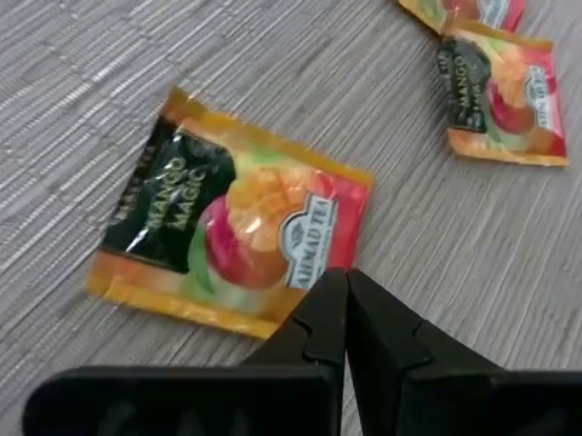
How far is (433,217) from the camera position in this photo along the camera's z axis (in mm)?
151

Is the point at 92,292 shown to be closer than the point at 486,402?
No

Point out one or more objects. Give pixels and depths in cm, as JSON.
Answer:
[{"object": "lone orange-and-red tea sachet", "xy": [227, 230], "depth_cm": 12.3}]

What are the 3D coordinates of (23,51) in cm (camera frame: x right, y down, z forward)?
(-7.8, -4.9, 12.0)

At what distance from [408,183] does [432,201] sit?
0.013m

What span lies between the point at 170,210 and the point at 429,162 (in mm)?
102

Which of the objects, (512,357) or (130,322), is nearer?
(130,322)

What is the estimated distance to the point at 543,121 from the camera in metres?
0.181

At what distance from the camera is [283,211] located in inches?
5.17

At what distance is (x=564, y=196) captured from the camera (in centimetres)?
17.7

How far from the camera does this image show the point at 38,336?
104 mm

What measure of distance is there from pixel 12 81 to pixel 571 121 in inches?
9.28

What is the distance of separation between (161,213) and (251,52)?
2.67 inches

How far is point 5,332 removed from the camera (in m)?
0.102

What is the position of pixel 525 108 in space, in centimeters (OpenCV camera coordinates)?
(11.0, -5.2, 17.8)

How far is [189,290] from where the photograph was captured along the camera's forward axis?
4.57 inches

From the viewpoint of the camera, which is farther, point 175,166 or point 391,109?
point 391,109

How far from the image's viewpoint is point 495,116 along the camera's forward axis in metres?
0.170
